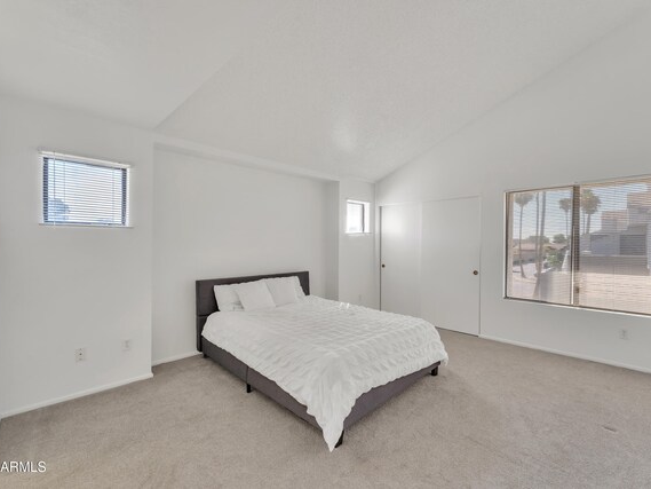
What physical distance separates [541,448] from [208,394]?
2.57 m

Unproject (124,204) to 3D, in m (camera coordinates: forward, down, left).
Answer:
(3.01, -0.39, 1.94)

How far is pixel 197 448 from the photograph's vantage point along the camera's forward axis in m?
2.04

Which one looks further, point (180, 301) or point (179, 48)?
point (180, 301)

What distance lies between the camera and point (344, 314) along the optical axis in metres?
3.47

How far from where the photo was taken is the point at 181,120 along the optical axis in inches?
124

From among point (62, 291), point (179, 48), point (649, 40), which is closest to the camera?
point (179, 48)

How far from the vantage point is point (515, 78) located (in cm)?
379

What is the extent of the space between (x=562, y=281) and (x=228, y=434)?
4095 mm

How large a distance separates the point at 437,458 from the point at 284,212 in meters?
3.56

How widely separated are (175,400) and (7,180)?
219 cm

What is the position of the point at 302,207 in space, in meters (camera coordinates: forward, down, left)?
(4.93, -0.58, 0.36)

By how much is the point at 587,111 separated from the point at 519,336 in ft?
9.32

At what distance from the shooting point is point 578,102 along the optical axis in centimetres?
359

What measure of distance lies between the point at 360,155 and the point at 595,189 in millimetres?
2929

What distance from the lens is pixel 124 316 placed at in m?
2.97

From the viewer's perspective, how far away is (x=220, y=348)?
10.7 ft

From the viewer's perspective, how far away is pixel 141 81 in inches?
93.5

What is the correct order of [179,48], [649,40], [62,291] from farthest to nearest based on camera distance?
[649,40] > [62,291] > [179,48]

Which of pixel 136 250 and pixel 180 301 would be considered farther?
pixel 180 301

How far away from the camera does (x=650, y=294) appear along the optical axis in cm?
325

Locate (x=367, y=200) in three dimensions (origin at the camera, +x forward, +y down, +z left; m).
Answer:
(5.63, -0.79, -0.78)

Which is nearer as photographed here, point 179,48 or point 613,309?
point 179,48
